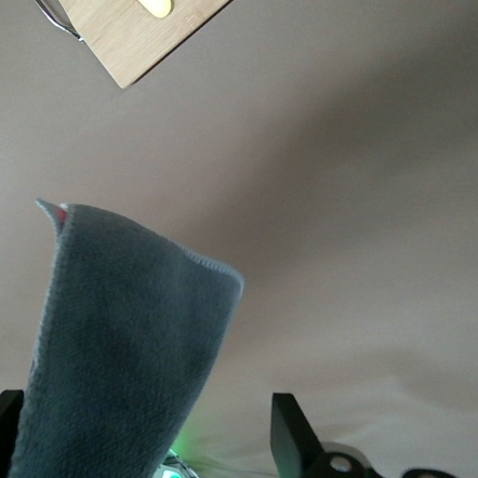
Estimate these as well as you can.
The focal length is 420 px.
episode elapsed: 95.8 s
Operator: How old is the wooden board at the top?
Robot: Can't tell the board's age from a photo.
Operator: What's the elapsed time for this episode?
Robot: 95.8 s
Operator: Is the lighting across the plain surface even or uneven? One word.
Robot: Uneven
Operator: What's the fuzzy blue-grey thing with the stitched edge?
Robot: It's a cloth, looks like a microfiber towel.
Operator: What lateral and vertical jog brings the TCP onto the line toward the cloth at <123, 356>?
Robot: 0.012 metres to the left, 0.016 metres up.
